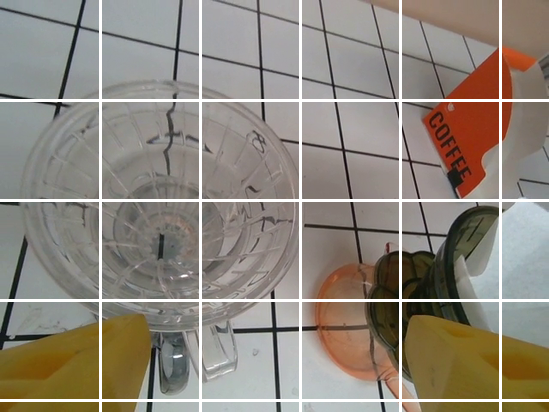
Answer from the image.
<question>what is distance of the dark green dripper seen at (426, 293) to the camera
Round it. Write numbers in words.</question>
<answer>Twenty centimetres.</answer>
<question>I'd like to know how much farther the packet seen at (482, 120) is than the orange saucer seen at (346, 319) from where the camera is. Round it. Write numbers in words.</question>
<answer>Seven centimetres.</answer>
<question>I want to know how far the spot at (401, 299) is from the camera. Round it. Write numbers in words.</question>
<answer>Twenty-four centimetres.</answer>
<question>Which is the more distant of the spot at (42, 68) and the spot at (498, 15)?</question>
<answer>The spot at (498, 15).</answer>
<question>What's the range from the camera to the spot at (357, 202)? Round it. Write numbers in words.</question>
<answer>Thirty-eight centimetres.</answer>
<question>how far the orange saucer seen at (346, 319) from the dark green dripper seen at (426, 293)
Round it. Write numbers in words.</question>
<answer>Thirteen centimetres.</answer>
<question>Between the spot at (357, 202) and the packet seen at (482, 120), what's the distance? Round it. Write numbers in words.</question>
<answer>Eighteen centimetres.</answer>
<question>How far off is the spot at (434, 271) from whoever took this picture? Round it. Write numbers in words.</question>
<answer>Nineteen centimetres.</answer>
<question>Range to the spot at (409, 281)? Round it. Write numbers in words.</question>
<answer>Twenty-five centimetres.</answer>
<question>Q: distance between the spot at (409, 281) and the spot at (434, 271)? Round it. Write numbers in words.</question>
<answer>Six centimetres.</answer>
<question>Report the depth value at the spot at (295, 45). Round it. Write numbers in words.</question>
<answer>Forty-five centimetres.</answer>
